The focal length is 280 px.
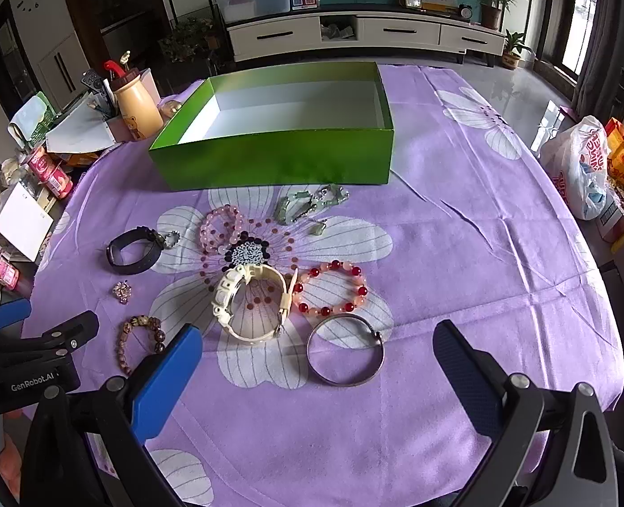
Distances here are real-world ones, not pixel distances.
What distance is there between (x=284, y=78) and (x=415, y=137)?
22.5 cm

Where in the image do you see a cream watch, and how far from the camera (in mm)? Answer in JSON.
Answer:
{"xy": [252, 308], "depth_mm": 236}

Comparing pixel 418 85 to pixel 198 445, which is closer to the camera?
pixel 198 445

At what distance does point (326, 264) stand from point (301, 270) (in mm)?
24

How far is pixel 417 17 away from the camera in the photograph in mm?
1228

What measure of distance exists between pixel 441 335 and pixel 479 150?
1.104 ft

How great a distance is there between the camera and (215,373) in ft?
0.68

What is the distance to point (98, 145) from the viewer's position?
0.38m

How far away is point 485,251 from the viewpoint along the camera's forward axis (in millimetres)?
236

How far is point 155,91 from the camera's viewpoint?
19.43 inches

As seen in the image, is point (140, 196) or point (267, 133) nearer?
point (267, 133)

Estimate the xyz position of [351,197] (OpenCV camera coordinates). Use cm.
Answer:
(4.2, -6.0, 29.0)

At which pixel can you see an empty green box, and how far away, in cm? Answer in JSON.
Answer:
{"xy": [279, 165], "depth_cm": 28.3}

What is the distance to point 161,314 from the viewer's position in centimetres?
23.9

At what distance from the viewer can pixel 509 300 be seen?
206 millimetres

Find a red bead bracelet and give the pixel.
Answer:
(333, 288)

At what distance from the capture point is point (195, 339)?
99mm

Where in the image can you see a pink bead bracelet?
[221,230]

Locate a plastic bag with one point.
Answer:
[579, 165]

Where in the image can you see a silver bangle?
(346, 355)

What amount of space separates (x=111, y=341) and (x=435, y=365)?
12.35 inches

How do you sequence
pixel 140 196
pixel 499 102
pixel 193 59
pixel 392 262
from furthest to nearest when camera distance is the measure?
pixel 193 59
pixel 499 102
pixel 140 196
pixel 392 262

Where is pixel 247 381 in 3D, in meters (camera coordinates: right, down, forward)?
(-0.052, 0.104, 0.202)
